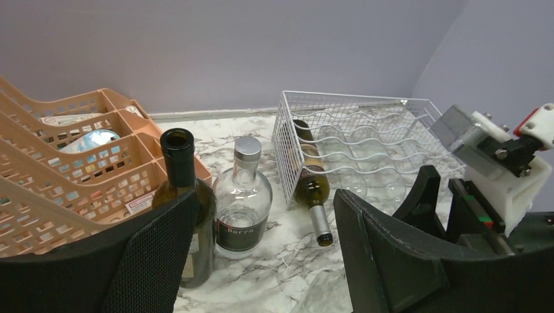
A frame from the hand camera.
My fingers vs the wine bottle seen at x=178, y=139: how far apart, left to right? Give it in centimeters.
It comes to 8.5 cm to the left.

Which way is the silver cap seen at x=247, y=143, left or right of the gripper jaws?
Hmm, left.

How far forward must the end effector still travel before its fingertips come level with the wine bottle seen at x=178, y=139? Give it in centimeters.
Around 10.1 cm to go.

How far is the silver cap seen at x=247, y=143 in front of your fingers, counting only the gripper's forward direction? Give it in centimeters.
15.8 cm ahead.

